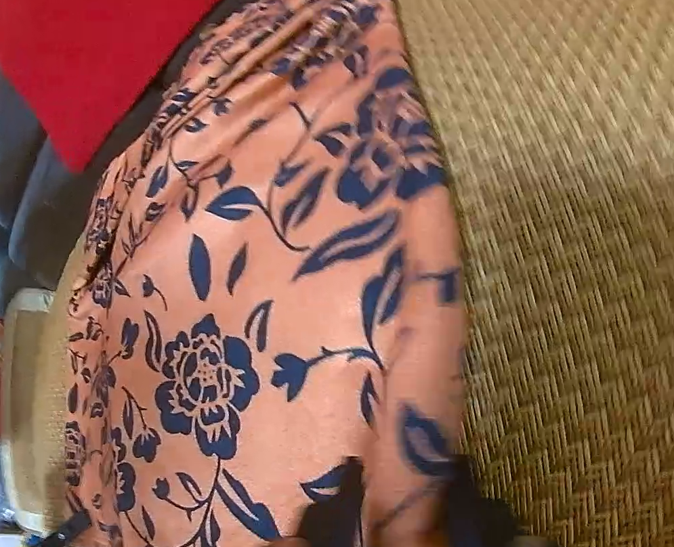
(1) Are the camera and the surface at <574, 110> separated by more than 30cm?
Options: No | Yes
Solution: No
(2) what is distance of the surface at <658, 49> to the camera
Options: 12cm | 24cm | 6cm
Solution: 12cm
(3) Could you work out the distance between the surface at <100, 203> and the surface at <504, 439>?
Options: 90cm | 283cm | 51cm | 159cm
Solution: 51cm
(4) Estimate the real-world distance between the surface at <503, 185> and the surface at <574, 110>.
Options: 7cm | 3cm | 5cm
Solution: 5cm
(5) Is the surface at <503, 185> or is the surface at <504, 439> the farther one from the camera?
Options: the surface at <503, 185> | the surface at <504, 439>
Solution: the surface at <503, 185>
